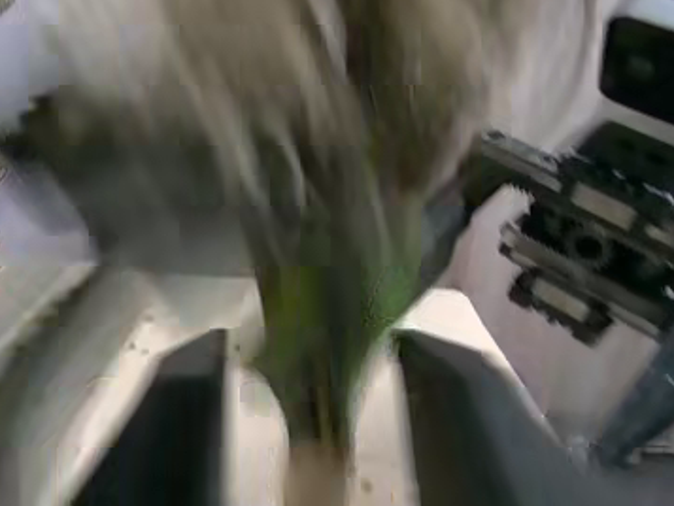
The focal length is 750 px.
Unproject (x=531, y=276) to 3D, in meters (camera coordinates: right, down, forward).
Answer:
(0.065, 0.009, 0.260)

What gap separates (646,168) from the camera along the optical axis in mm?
233

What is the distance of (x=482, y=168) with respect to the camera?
0.25m

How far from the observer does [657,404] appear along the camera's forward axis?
0.19 meters

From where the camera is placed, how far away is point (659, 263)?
23.9cm

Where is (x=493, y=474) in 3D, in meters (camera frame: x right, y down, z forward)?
(0.015, 0.021, 0.072)

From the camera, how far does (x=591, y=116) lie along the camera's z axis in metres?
0.24

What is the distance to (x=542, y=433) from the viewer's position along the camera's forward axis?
0.08m

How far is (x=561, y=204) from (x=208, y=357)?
0.18 metres

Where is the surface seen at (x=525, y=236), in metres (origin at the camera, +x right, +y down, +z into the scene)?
(0.061, -0.005, 0.255)

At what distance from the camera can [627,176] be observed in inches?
9.27

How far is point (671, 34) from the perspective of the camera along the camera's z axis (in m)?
0.21

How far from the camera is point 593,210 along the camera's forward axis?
0.24 m

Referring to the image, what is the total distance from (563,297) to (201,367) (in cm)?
19.3
